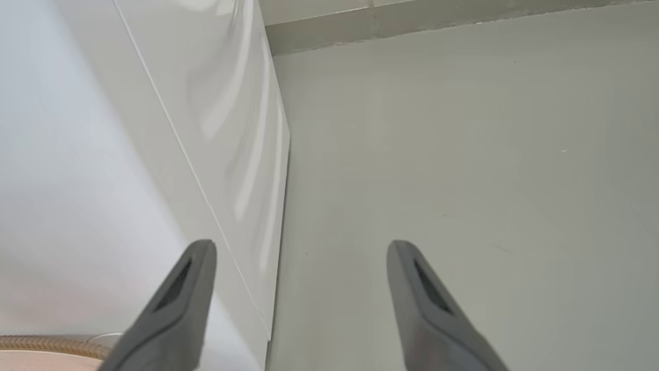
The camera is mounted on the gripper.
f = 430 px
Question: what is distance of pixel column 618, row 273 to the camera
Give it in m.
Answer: approx. 0.484 m

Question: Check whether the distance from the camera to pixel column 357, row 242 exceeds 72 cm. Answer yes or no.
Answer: no

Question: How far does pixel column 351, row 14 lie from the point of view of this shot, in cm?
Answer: approx. 90.6 cm

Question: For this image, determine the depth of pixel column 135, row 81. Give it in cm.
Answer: approx. 22.6 cm

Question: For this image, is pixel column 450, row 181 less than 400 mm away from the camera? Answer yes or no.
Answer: no

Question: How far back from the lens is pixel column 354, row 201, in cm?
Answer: approx. 61.4 cm

